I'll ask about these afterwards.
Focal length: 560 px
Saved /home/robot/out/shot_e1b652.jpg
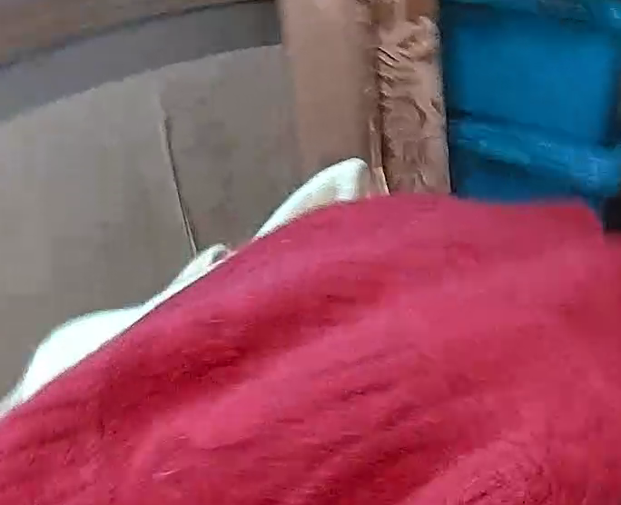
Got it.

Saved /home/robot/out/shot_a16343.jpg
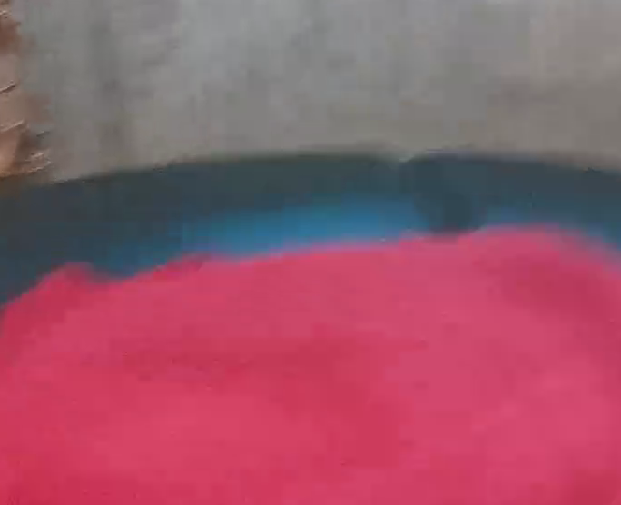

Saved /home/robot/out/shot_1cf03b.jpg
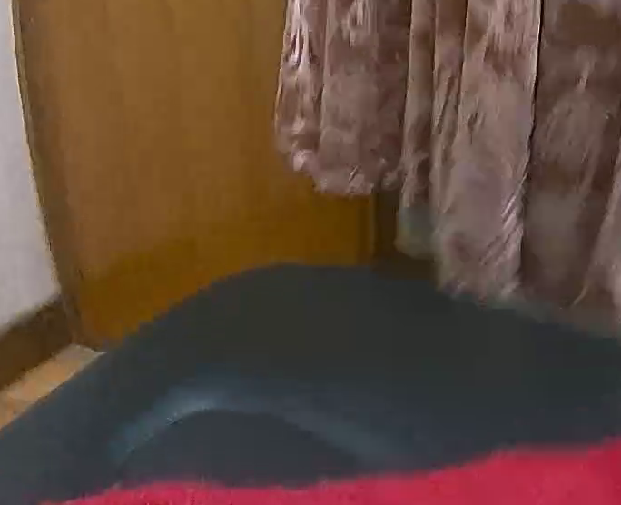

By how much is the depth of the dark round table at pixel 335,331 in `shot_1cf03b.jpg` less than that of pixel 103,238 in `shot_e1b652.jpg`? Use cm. 20.1 centimeters
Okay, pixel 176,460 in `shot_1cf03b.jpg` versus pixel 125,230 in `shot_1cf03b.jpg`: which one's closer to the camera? pixel 176,460 in `shot_1cf03b.jpg`
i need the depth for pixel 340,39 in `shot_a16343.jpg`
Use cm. 61.7 centimeters
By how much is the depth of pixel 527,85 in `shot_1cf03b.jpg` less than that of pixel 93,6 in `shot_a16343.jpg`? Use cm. 15.6 centimeters
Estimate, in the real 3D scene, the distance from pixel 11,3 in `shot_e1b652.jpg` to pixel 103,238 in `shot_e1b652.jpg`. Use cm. 30.3 centimeters
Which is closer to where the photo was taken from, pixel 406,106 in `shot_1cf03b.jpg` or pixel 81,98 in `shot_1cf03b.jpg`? pixel 406,106 in `shot_1cf03b.jpg`
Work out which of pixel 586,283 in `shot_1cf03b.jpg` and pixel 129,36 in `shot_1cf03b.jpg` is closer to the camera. pixel 586,283 in `shot_1cf03b.jpg`
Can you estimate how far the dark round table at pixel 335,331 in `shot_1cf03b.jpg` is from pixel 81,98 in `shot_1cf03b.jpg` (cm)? 80.3 centimeters
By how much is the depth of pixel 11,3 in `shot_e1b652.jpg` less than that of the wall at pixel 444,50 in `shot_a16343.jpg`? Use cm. 13.3 centimeters
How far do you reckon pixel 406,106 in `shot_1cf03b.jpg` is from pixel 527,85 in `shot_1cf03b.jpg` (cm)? 11.9 centimeters
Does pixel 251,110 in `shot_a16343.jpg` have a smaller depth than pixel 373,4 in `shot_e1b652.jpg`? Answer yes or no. no
